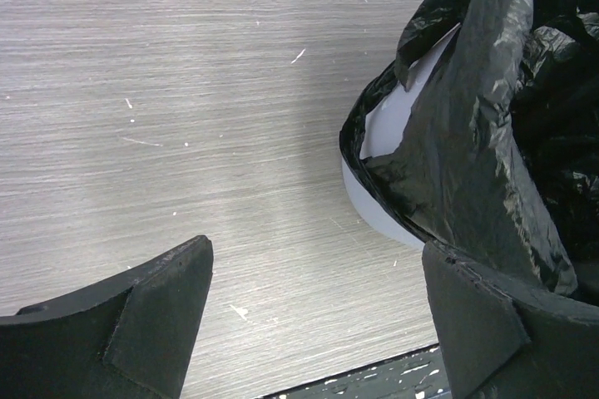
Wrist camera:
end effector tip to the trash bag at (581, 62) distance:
10 in.
